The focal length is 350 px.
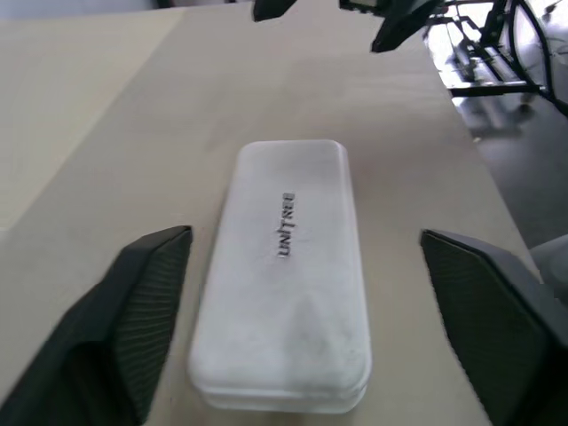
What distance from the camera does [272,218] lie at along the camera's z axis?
0.734 ft

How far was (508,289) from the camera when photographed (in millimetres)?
65

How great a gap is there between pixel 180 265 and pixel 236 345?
0.289 ft

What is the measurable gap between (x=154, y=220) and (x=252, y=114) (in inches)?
6.12

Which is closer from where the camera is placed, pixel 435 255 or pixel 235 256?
pixel 435 255

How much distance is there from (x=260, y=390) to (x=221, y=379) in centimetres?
1.9

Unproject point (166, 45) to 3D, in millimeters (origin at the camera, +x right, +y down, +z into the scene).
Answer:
(-176, -256, 523)

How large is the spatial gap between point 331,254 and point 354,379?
6.9 centimetres

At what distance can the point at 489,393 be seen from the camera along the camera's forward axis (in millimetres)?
70

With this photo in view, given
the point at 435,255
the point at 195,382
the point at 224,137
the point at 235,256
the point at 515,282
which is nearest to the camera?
the point at 515,282

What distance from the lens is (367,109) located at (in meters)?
0.35

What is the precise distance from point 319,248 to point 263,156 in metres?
0.10

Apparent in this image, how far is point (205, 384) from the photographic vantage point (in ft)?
0.52

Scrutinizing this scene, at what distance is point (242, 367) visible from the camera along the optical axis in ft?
0.53

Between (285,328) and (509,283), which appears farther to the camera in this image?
(285,328)

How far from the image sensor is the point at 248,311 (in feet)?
0.59

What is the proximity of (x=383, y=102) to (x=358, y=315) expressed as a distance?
0.26m

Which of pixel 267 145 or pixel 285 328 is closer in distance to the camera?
pixel 285 328

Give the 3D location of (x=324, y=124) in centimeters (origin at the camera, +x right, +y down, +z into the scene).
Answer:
(4.0, -8.8, 33.8)

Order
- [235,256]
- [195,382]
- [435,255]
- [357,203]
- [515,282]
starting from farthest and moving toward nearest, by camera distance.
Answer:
[357,203], [235,256], [195,382], [435,255], [515,282]

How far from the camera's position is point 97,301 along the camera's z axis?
62 mm

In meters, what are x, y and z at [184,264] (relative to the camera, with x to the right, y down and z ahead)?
(-0.027, 0.014, 0.096)

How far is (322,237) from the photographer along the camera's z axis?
0.21m
